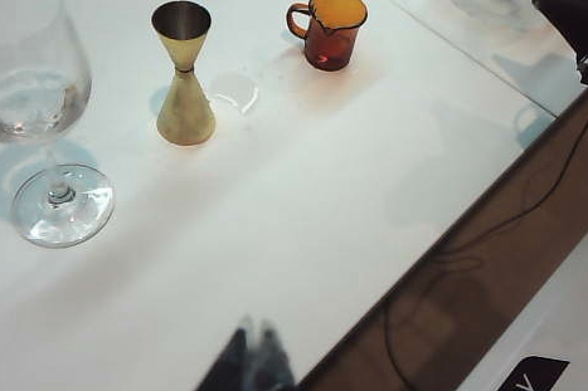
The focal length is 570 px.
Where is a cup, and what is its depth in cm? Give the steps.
Location: (336, 13)
Edges: (305, 43), (365, 7)
Span in the image = sqrt((365 - 305)^2 + (43 - 7)^2) = 70 px
Real span ≈ 7.0 cm
Distance = focal length * real span / span in the image = 570 * 7.0 / 70 = 57.0 cm
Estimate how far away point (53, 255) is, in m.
0.425
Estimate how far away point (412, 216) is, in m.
0.492
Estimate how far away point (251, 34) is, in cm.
60.4
